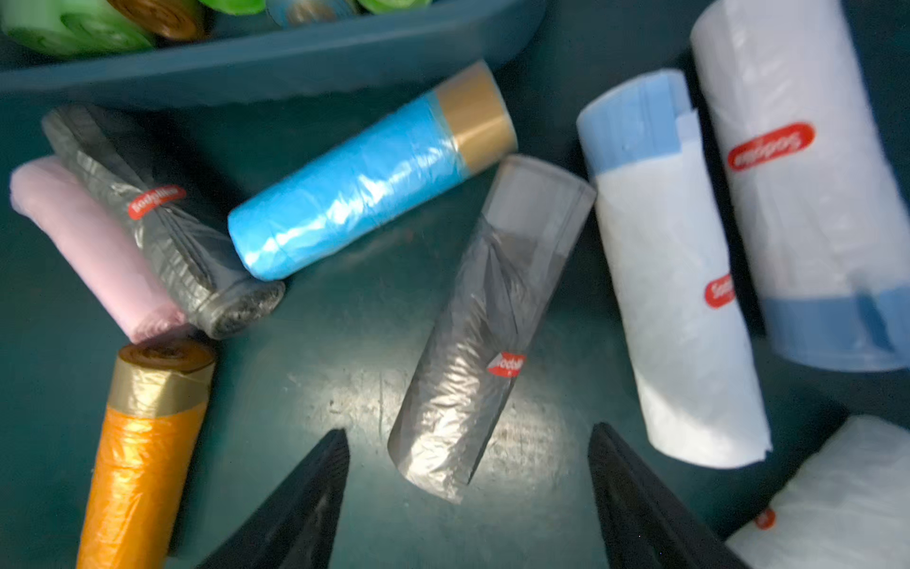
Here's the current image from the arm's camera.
Once the picture is given a quarter turn to the left, is the orange roll at (162, 376) positioned higher or lower than the blue roll at (447, 135)?
1: lower
2: higher
Answer: 1
Moving from the blue roll at (447, 135) to the pink roll at (90, 226), does the horizontal pixel coordinate increase?
1: yes
2: no
Answer: 2
Which side of the gripper, from the camera's view, would an incorrect description put the orange roll at (162, 376) on, right or left?
1: right
2: left
Answer: 1
Which side of centre would the pink roll at (90, 226) appear on in a copy of this photo wrongly mirrored left-to-right twice, right or left?
1: left
2: right
Answer: 1
